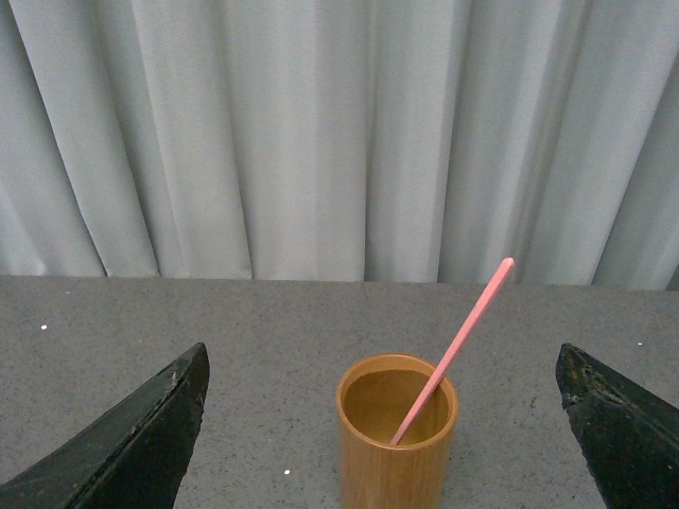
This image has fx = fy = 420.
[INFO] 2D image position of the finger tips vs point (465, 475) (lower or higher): higher
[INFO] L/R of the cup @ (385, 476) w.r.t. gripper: right
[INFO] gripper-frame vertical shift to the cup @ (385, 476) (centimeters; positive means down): 18.8
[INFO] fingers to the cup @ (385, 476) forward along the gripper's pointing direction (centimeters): 8.9
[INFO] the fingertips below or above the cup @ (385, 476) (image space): above
